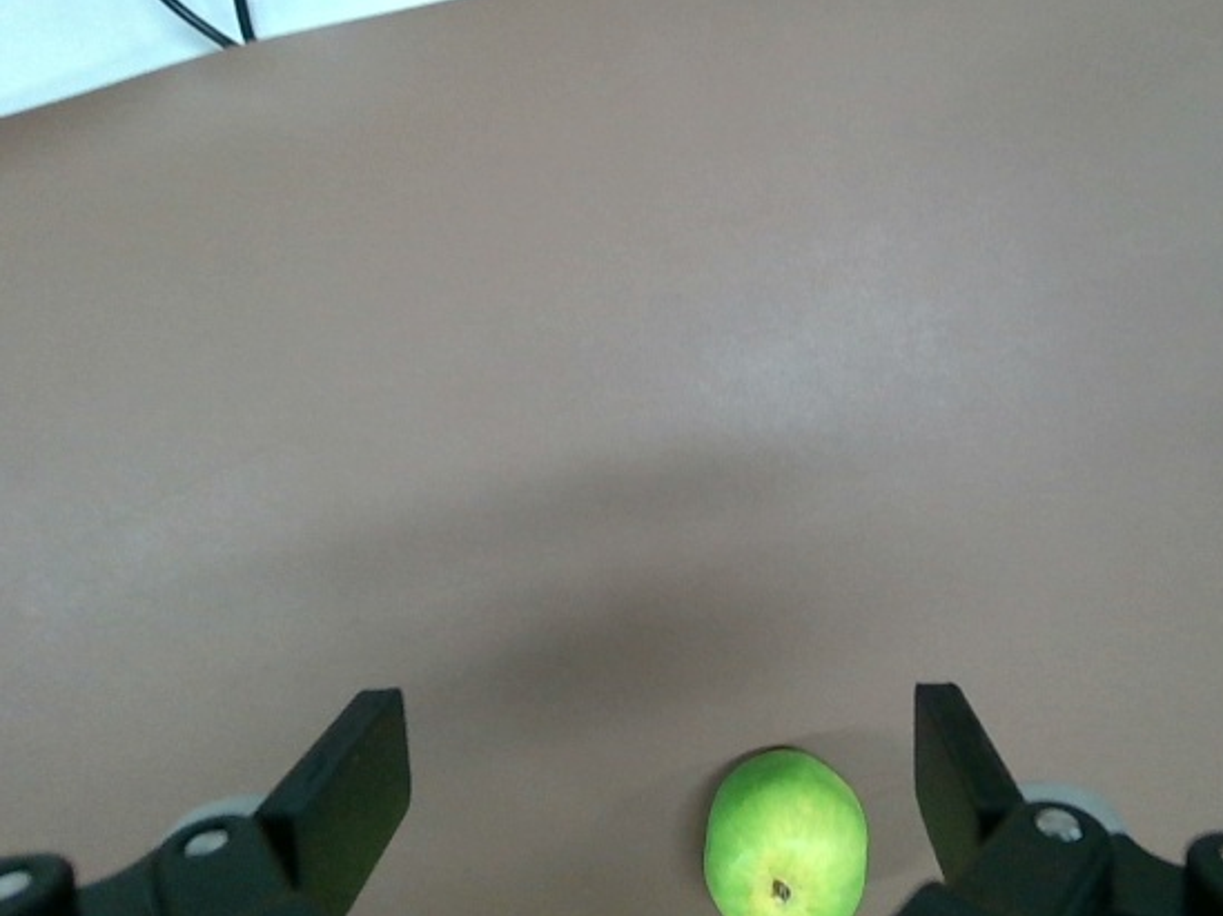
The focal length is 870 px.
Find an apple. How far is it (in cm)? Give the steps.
Position in the image: (785, 856)
Edge pixels: (707, 832), (867, 832)
Size in the image = 867 − 707 = 160 px
Real size ≈ 7.4 cm
Distance from the camera = focal length × real size / size in the image = 870 × 7.4 / 160 = 40.2 cm
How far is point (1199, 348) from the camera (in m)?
0.447
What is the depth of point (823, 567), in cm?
44.8
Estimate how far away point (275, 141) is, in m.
0.462
